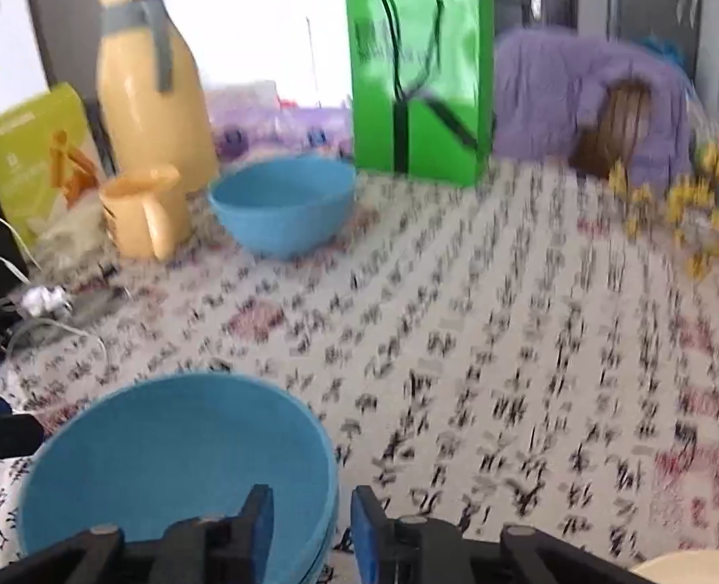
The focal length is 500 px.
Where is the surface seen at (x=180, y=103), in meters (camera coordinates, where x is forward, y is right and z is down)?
(0.568, -0.216, -0.247)

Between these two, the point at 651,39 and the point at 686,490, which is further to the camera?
the point at 651,39

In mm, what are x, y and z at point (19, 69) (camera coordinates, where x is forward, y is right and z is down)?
(2065, -1781, -1331)

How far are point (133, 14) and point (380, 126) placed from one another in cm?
34.5

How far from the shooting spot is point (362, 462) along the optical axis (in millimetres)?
293

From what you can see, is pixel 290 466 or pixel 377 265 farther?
pixel 377 265

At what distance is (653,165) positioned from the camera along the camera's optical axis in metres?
0.982

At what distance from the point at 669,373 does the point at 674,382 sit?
11 mm

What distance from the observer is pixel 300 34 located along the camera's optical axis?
264.0 cm

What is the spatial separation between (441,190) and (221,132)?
349 millimetres

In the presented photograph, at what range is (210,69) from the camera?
2971 millimetres

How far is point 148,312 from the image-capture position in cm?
42.8

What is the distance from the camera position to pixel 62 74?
338.4 centimetres

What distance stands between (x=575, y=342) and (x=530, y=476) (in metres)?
0.144

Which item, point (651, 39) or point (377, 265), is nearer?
point (377, 265)

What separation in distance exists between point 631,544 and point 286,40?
3022mm

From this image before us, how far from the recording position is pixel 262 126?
71.7 centimetres

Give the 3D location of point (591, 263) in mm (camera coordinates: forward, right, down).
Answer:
(479, 241, -38)

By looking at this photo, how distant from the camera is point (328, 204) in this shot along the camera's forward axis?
0.438m

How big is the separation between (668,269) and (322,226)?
37.6 centimetres

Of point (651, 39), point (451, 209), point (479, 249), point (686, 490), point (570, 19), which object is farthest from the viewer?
point (570, 19)

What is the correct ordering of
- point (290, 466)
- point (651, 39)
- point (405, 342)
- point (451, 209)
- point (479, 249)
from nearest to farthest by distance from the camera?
point (290, 466), point (405, 342), point (479, 249), point (451, 209), point (651, 39)

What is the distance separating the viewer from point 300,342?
0.388m
